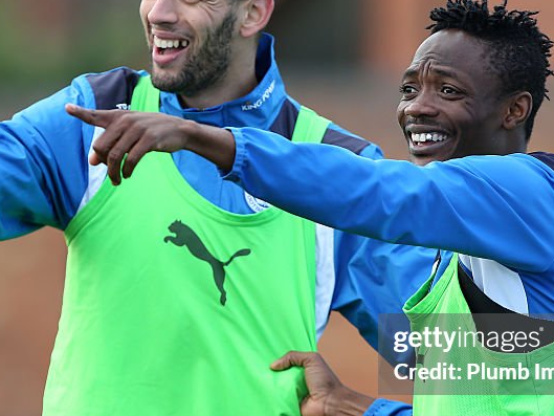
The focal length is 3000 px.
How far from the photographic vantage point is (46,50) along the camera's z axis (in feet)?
170

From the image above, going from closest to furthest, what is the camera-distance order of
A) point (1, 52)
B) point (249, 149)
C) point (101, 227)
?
1. point (249, 149)
2. point (101, 227)
3. point (1, 52)

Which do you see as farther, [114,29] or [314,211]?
[114,29]

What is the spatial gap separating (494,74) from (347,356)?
77.6 ft

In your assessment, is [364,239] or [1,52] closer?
[364,239]

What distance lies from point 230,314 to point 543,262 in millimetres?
1651

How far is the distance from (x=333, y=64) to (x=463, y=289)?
46064 mm

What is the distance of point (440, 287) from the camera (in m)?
7.83

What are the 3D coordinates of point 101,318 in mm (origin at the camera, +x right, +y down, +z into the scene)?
(-516, 323, 8786)

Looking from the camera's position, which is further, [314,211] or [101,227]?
[101,227]

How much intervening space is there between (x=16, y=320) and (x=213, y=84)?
24.5m

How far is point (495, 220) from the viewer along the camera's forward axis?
279 inches

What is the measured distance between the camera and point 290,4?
53786mm

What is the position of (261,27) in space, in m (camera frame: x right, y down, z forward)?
(-0.05, -0.58, 9.59)

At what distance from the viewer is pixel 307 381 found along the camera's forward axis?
28.3 ft

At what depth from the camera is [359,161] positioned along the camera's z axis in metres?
7.04

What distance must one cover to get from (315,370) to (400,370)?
42cm

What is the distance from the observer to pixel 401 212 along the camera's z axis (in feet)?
22.8

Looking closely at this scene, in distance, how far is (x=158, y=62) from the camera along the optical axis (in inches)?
360

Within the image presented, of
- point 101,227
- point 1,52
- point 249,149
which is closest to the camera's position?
point 249,149

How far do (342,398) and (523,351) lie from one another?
4.18ft

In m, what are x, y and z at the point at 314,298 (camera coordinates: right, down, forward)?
(0.12, 0.28, 9.16)

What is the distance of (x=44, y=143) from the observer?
8.85 m
